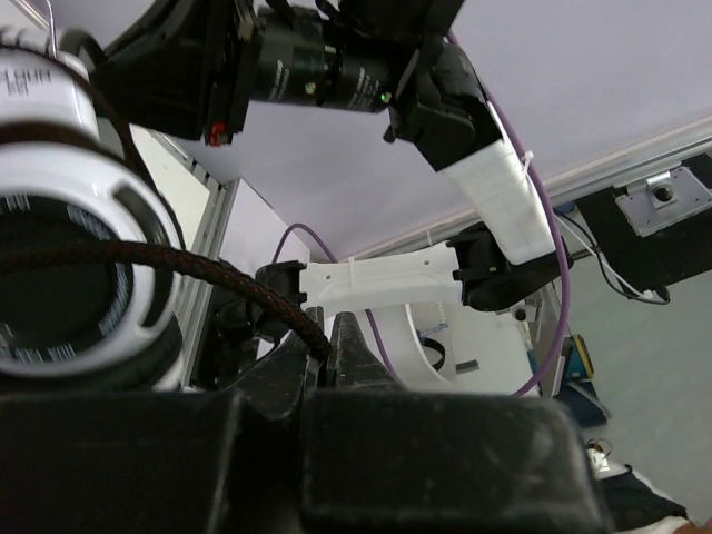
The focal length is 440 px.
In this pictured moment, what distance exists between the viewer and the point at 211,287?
24.53 inches

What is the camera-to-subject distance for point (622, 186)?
2.522 feet

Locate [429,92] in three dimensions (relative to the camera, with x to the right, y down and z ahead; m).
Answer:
(0.056, -0.120, 0.294)

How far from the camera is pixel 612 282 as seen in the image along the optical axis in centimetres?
72.0

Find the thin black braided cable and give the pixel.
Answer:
(169,258)

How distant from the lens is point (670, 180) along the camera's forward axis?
0.761 metres

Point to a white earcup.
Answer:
[78, 211]

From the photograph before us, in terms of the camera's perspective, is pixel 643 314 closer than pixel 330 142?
No

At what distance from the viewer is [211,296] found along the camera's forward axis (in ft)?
2.018

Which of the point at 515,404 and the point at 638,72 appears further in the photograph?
the point at 638,72

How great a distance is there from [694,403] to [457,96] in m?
2.495

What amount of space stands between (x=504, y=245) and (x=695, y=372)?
2.352 m

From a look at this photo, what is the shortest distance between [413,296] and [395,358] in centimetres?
41.1

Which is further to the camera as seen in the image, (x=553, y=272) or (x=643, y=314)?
(x=643, y=314)

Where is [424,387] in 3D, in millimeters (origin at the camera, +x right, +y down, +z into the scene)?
(171, 259, 971)

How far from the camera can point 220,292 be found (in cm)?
62.9

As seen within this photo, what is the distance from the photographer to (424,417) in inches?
1.31

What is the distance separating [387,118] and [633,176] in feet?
1.469

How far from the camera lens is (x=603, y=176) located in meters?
0.759
